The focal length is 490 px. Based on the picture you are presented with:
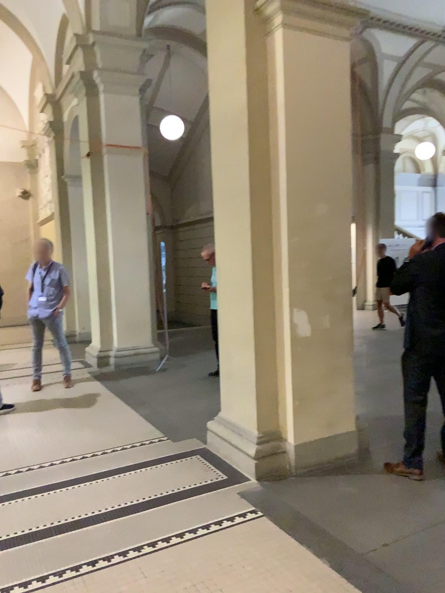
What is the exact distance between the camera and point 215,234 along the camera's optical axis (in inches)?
150

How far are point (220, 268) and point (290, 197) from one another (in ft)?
2.50

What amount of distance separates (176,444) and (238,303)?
1345mm

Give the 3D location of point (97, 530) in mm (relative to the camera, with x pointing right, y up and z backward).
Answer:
(-709, -1326, -2777)

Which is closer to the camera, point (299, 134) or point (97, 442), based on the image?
point (299, 134)

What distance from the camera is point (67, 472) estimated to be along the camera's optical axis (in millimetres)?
3555

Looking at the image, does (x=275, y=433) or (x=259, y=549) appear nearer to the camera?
(x=259, y=549)

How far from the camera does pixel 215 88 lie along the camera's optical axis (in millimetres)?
3645

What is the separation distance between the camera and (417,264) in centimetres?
328

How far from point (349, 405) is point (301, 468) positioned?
0.60 m

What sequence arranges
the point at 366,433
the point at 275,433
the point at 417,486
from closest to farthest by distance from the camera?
the point at 417,486
the point at 275,433
the point at 366,433

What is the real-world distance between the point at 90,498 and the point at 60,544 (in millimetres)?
514

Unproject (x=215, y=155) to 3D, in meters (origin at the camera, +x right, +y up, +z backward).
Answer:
(-0.06, 1.05, -3.71)

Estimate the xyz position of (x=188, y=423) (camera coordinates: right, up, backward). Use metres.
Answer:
(-0.33, -1.18, -4.52)

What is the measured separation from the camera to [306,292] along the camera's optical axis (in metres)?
3.43

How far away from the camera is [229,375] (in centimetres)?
372

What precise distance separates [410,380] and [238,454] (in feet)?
4.34

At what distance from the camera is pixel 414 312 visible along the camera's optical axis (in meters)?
3.31

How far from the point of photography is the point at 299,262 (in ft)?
11.2

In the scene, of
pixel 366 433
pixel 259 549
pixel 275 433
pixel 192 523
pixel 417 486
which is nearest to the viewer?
pixel 259 549

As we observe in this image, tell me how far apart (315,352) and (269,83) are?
1865mm

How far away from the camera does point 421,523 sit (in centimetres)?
276

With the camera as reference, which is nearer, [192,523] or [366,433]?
[192,523]
